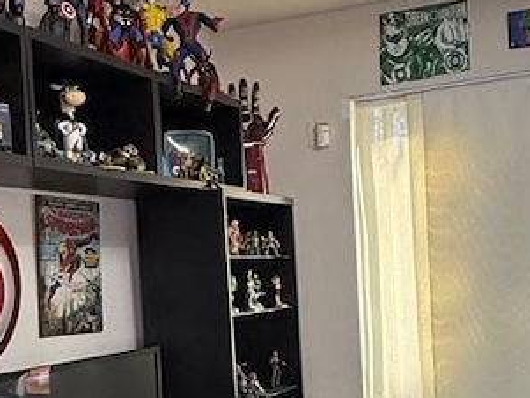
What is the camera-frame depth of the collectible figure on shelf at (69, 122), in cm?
229.3
